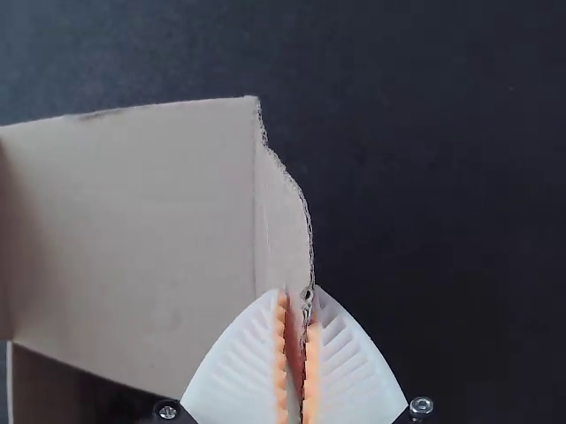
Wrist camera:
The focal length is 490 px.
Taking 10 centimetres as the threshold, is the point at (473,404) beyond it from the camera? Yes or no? yes
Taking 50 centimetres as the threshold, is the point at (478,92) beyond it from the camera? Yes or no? no
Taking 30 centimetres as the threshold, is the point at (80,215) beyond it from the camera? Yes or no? no
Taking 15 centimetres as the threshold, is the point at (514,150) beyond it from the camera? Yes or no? yes
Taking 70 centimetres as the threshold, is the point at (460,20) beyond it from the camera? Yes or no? no
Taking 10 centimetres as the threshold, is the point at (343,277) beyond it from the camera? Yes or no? yes
